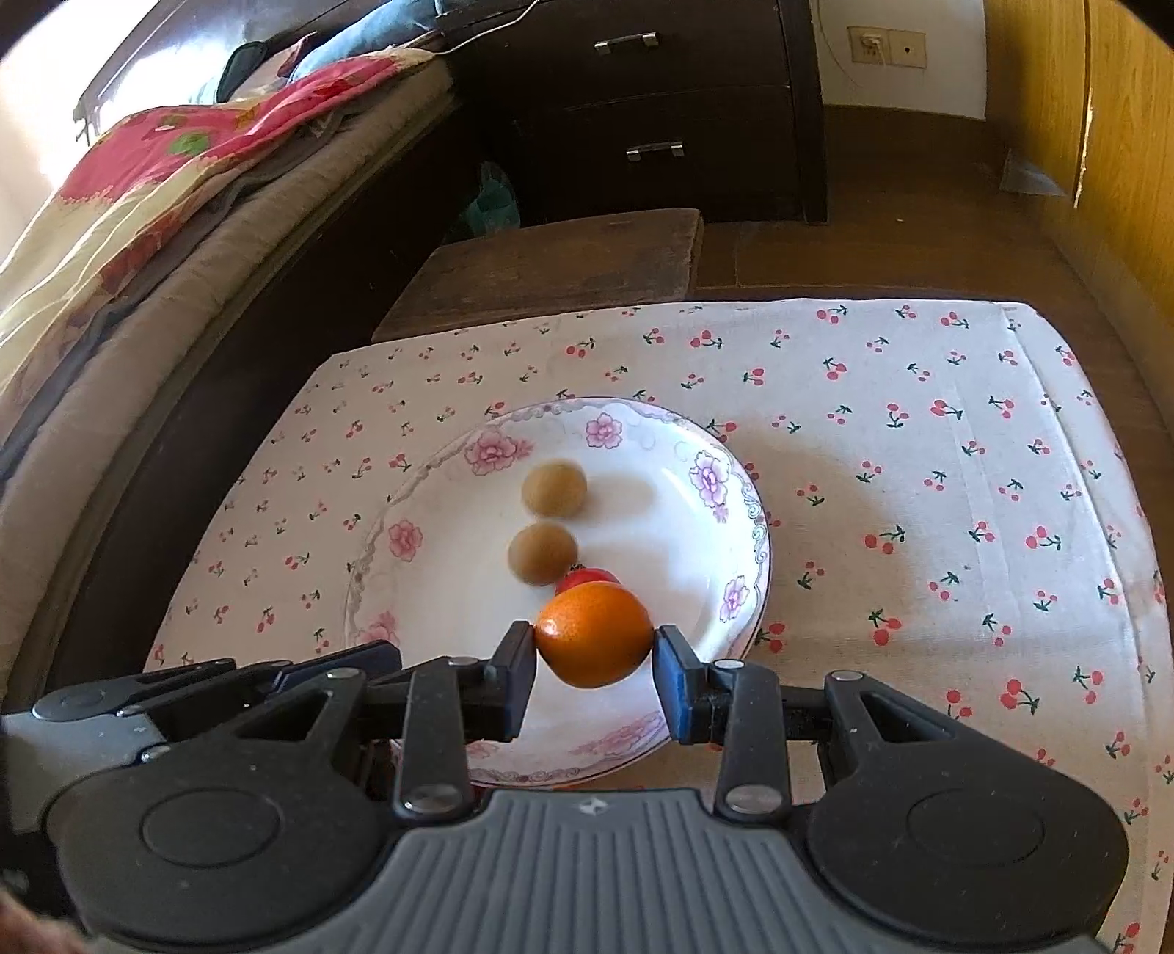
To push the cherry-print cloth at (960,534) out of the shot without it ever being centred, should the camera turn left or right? left
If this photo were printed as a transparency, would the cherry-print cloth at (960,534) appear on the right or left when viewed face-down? left
